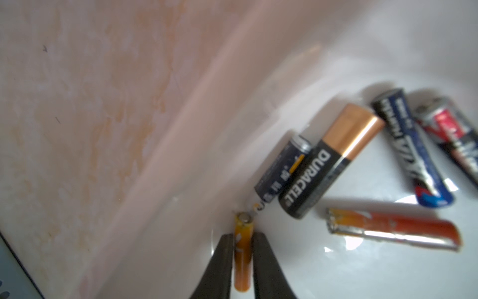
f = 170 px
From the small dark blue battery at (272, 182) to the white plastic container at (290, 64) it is 1.9 inches.
